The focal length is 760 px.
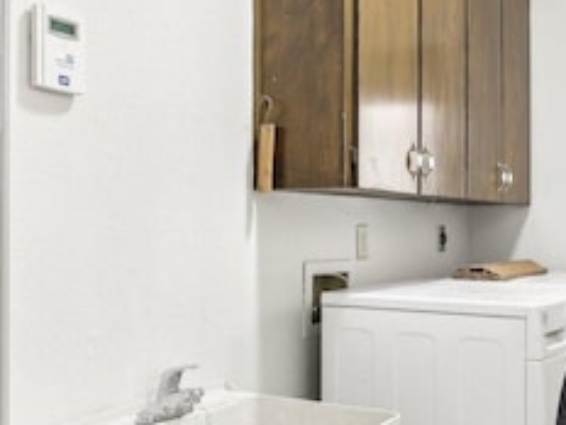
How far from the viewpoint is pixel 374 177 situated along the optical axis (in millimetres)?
2131

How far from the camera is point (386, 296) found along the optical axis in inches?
85.6

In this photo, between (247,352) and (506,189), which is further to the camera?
(506,189)

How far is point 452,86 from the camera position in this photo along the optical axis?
2639 millimetres

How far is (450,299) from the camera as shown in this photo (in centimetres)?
210

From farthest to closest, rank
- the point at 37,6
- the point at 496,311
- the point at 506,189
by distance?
the point at 506,189 > the point at 496,311 > the point at 37,6

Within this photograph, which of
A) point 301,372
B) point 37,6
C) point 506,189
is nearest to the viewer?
point 37,6

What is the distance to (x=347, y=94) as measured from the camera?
203 centimetres

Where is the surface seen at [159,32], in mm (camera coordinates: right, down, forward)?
(-279, -422, 1842)

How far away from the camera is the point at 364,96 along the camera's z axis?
2.08 m

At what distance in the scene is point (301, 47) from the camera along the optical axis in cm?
210

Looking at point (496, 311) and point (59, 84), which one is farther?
point (496, 311)

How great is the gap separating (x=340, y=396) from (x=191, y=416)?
555 mm

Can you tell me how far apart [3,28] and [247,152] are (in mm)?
754

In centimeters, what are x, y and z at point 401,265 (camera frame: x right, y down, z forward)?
(47, 21, 292)

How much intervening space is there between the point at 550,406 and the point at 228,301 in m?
0.90

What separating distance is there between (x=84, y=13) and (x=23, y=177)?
381mm

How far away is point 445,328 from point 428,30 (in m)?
1.02

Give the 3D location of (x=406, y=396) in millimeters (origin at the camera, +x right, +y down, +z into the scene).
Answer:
(350, 514, 2072)

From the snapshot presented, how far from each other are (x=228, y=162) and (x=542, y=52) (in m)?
1.98

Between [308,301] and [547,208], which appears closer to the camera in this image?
[308,301]

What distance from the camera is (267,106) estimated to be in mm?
2141

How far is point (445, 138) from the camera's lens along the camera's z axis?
2.59m
